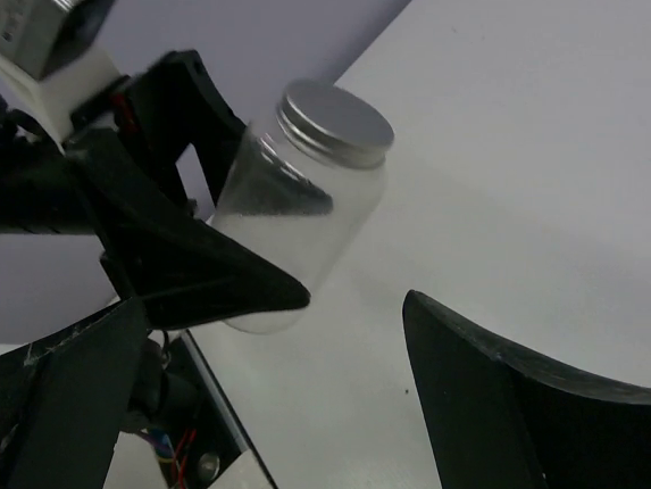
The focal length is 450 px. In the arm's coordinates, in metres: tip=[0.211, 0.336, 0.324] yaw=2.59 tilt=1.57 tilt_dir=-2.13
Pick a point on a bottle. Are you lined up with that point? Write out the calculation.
Bottle: at (310, 208)
Where the gripper would land if lowered straight down: (488, 480)
Offset right in the picture ≈ 0.007 m, ignoring height (the point only appears left of the landing spot because of the viewpoint)
Offset up in the picture ≈ 0.053 m
Picture right, in the arm's axes = (cos(yaw), sin(yaw)) = (cos(2.59), sin(2.59)) = (-0.852, 0.524)
Picture up, in the arm's axes = (-sin(yaw), cos(yaw)) = (-0.524, -0.852)
Move = offset right × picture right + offset up × picture up = 0.007 × (-0.852, 0.524) + 0.053 × (-0.524, -0.852) = (-0.034, -0.041) m
New position = tip + move = (0.211, 0.336) + (-0.034, -0.041) = (0.177, 0.295) m
Distance to move = √((-0.034)² + (-0.041)²) = 0.053 m
Lined up (within 0.02 m)? 0.053 ≥ 0.02, so no
